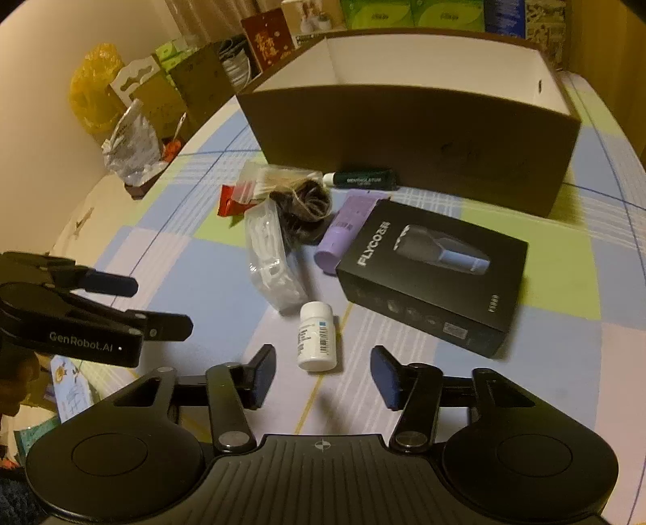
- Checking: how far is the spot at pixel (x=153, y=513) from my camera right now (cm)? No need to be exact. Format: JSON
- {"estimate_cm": 3}
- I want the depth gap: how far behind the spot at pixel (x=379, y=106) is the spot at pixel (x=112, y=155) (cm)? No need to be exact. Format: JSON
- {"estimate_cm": 67}
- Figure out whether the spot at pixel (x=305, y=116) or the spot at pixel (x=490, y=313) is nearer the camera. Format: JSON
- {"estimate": "spot at pixel (x=490, y=313)"}
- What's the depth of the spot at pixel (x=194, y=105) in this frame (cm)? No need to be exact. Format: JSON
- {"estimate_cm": 103}
